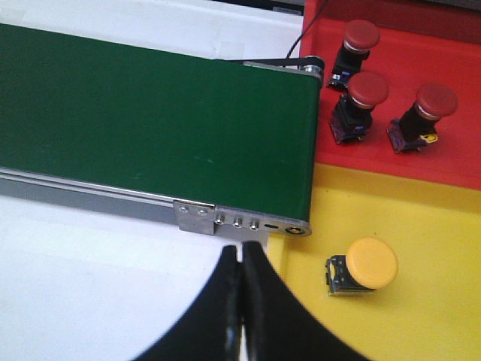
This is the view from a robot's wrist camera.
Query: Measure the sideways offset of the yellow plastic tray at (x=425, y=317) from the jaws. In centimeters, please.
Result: right 16.2
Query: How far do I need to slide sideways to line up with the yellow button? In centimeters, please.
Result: right 9.4
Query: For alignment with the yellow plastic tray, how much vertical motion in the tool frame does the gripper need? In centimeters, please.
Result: down 16.7
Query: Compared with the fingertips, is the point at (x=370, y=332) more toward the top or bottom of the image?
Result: bottom
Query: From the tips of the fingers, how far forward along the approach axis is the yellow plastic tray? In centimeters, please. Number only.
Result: 16.9
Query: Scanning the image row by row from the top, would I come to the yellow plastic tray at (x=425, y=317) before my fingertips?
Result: no
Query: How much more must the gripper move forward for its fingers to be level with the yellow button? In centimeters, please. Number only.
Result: 13.7
